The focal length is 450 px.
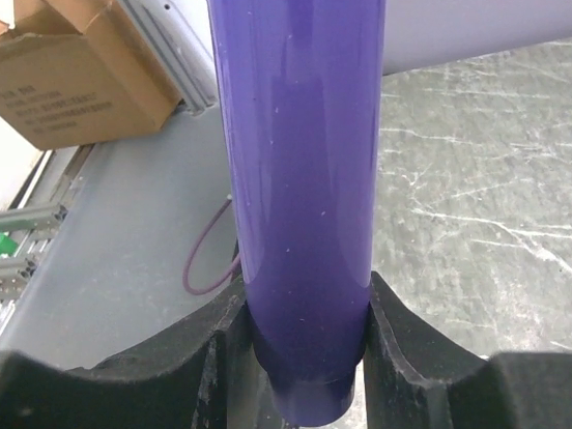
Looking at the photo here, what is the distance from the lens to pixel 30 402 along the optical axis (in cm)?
4.0

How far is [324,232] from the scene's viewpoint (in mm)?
94

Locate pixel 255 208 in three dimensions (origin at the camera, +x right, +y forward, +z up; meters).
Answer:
(-0.006, 0.094, 0.001)

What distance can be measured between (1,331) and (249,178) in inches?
31.13

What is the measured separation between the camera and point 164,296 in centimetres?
63.5

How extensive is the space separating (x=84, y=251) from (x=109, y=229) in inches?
2.04

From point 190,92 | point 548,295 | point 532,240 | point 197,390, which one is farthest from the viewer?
point 190,92

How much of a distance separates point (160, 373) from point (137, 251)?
690 millimetres

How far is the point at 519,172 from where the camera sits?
21.21 inches

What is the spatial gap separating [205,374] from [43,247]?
2.789ft

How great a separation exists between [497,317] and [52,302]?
25.23 inches

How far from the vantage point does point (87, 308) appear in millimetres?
682

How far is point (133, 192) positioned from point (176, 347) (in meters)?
0.79

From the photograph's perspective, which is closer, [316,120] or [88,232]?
[316,120]

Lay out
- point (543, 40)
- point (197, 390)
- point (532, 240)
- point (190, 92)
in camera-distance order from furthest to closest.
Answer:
point (190, 92) → point (543, 40) → point (532, 240) → point (197, 390)

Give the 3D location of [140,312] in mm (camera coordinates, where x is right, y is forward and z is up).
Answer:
(-197, 634, -134)

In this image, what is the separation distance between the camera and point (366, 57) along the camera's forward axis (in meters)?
0.08

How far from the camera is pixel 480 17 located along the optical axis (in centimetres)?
69.8

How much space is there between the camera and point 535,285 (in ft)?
1.46

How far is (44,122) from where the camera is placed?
0.98 m

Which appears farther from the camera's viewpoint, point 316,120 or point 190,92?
point 190,92

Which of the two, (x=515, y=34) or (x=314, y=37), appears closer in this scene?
(x=314, y=37)

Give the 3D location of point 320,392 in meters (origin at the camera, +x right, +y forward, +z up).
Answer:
(0.010, 0.120, -0.048)
